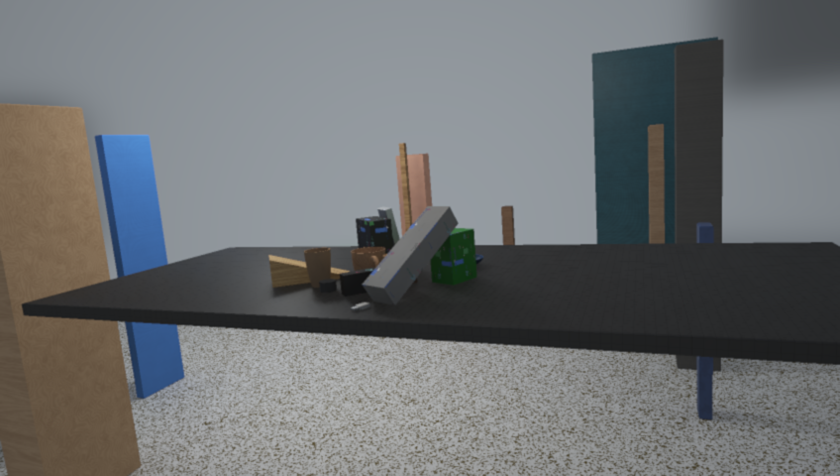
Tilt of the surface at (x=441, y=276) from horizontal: 90°
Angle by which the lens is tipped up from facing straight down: 81°
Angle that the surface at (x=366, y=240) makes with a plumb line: 0°
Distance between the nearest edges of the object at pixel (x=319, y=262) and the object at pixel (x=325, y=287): 0.021 metres
